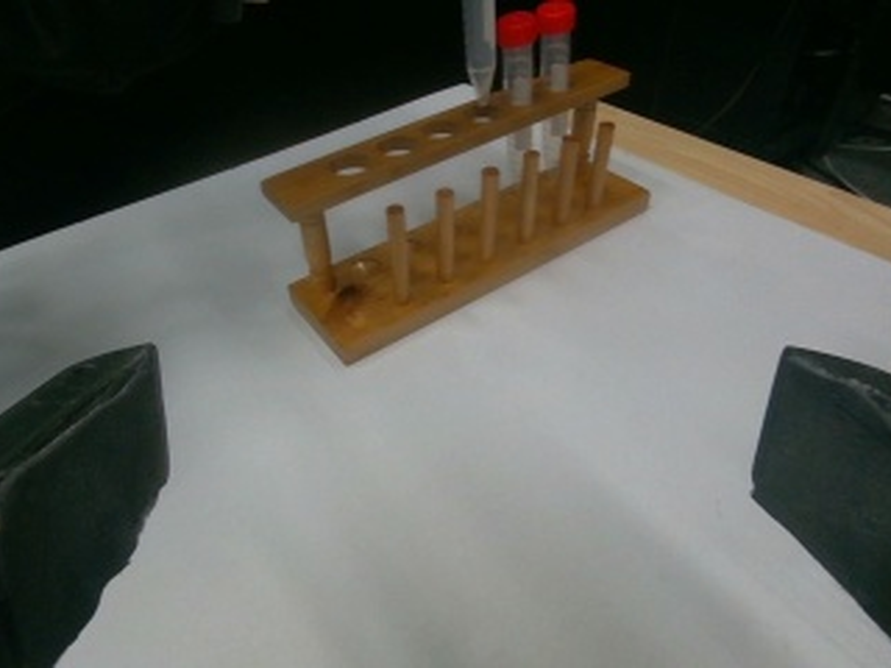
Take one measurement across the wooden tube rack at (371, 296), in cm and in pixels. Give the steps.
True size ~ 19.3 cm
Edges: (311, 269), (609, 153)
Size in pixels = sqrt((609 - 311)**2 + (269 - 153)**2) = 320 px
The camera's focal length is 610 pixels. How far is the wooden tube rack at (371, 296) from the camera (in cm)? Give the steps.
Distance from the camera = focal length * true size / size in pixels = 610 * 19.3 / 320 = 36.8 cm
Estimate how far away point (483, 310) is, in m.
0.351
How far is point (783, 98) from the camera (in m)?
1.387
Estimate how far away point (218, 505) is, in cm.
26.9
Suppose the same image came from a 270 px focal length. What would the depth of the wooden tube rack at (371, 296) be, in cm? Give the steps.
Distance from the camera = focal length * true size / size in pixels = 270 * 19.3 / 320 = 16.3 cm
